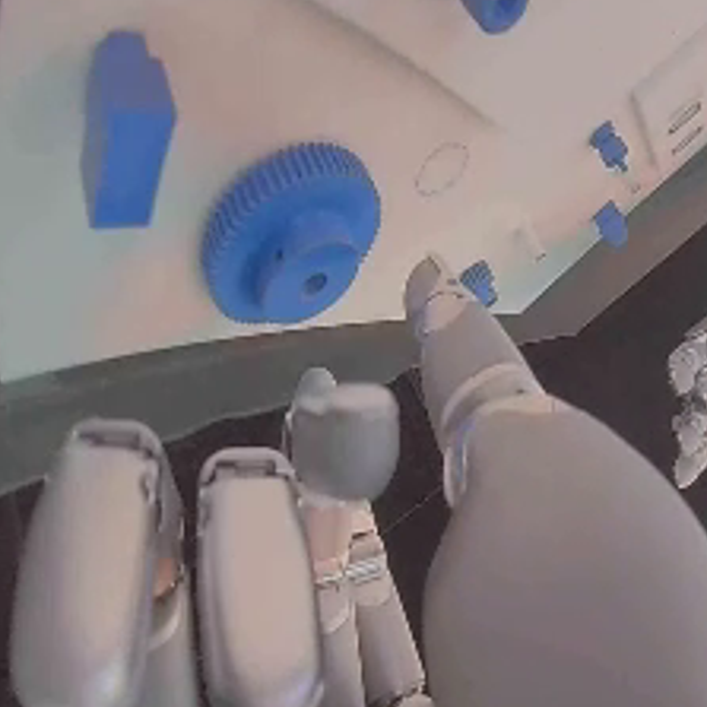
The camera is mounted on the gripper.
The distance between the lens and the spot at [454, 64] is 108 mm.
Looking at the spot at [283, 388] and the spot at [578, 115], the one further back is the spot at [283, 388].
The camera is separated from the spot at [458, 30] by 98 mm.
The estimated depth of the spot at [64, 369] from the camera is 139 mm.
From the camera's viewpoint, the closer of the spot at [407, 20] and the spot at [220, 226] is the spot at [407, 20].
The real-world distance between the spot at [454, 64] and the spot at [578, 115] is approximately 103 mm.
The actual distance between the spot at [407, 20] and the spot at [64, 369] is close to 139 mm.
